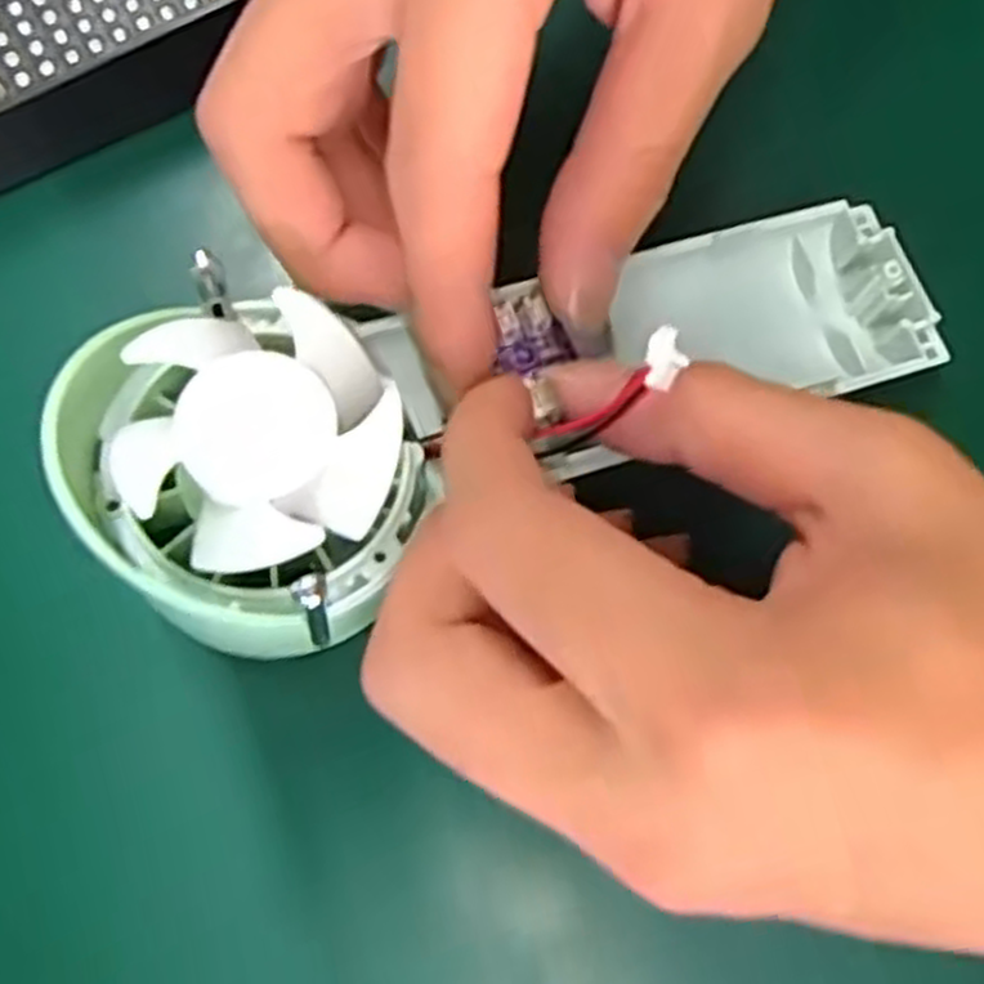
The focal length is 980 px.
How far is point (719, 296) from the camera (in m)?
0.174
